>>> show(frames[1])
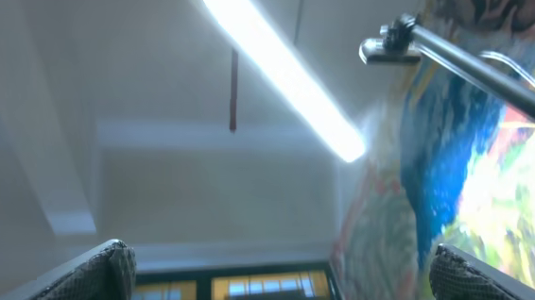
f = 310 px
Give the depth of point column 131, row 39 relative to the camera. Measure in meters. 1.57 m
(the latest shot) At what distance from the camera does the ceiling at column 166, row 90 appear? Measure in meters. 1.81 m
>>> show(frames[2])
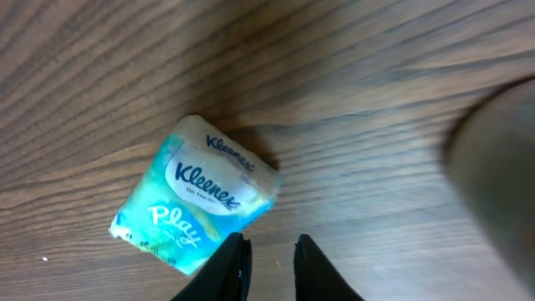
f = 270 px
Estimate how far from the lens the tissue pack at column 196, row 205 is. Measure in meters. 0.12 m
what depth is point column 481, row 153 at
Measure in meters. 0.10 m
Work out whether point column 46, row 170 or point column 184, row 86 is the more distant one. point column 46, row 170
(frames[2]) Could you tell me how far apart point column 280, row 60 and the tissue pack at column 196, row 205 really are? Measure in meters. 0.07 m
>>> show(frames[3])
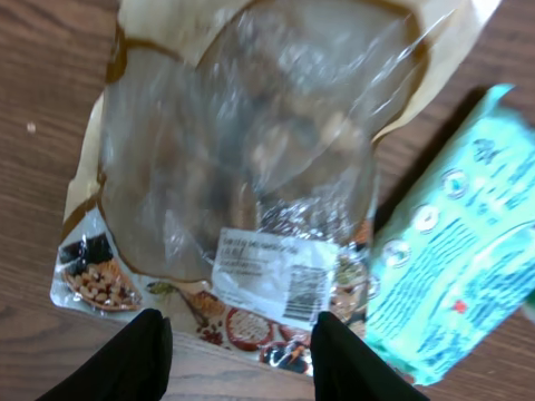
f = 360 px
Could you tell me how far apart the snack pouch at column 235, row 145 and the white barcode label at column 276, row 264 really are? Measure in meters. 0.04 m
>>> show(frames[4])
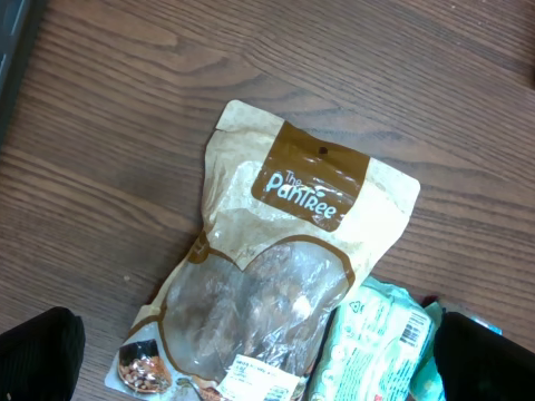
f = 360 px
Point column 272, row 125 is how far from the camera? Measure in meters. 0.26 m
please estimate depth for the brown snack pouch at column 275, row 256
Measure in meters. 0.25 m
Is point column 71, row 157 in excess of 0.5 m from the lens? no
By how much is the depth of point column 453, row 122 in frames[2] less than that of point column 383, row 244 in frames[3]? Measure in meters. 0.05 m
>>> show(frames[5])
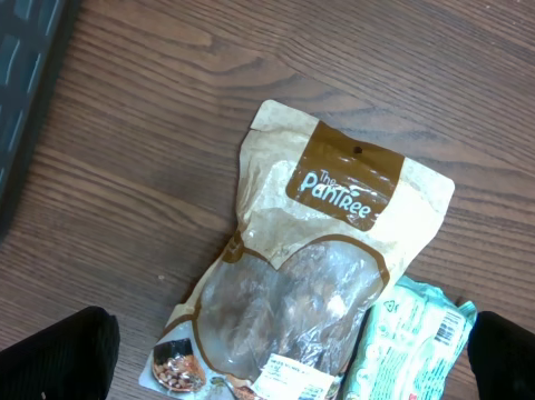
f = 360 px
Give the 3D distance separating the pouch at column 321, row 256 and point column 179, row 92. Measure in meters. 0.16 m
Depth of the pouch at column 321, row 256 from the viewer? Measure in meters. 0.25 m
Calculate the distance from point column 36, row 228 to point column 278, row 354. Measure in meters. 0.20 m
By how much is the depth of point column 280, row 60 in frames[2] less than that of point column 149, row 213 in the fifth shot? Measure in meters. 0.17 m
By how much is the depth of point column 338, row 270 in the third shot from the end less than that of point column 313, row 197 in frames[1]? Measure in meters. 2.35 m
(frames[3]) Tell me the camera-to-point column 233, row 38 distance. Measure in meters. 0.12 m
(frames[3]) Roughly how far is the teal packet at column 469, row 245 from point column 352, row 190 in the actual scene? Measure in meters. 0.07 m
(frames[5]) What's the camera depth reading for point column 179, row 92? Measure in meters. 0.27 m
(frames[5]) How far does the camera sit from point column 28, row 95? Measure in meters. 0.22 m
